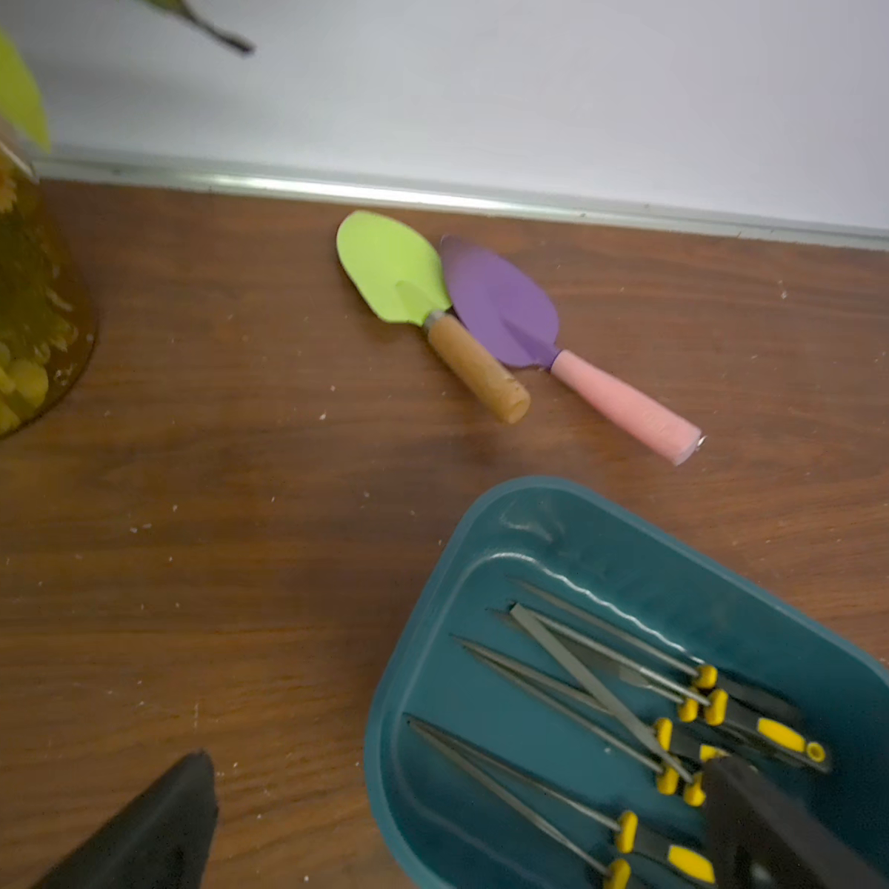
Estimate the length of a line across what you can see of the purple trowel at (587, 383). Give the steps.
Real span ≈ 20.8 cm
Edges: (439, 252), (677, 464)
Apparent span = √((677 - 439)² + (464 - 252)²) = 319 px
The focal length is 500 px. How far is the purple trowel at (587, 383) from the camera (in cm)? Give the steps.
Distance from the camera = focal length · real span / apparent span = 500 · 20.8 / 319 = 32.6 cm
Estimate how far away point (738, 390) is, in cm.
39.0
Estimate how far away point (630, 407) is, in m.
0.314
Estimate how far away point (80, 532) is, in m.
0.246
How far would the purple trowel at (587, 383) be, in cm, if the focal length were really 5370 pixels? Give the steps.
Distance from the camera = focal length · real span / apparent span = 5370 · 20.8 / 319 = 350.1 cm
